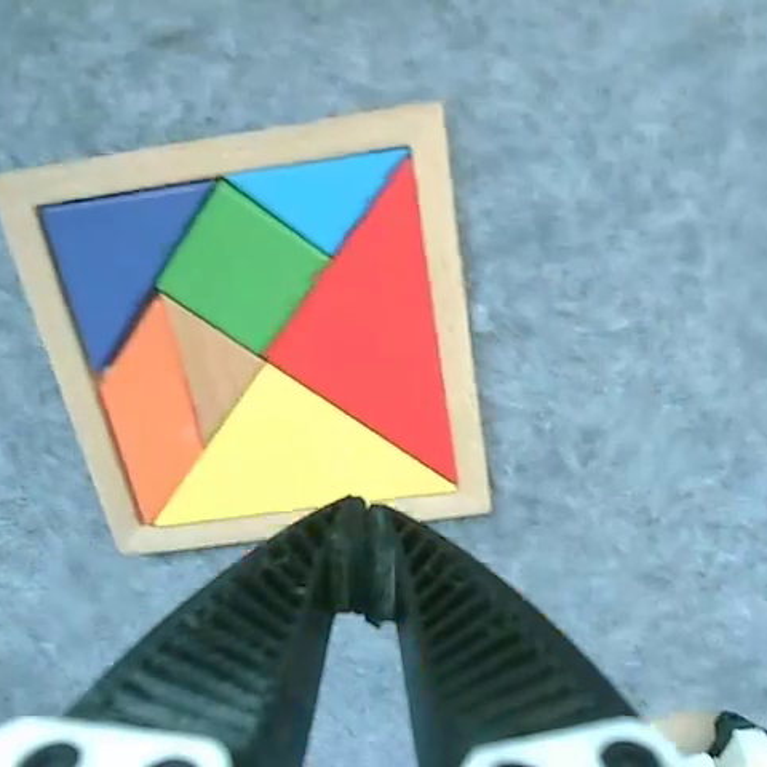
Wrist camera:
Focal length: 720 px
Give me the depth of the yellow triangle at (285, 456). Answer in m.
0.214m
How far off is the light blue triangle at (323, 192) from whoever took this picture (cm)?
18.6cm
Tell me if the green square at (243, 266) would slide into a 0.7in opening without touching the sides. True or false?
false
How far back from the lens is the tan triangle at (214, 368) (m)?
0.205m
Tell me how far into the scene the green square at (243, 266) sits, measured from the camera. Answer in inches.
7.6in
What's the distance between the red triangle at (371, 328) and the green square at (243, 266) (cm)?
3.8cm
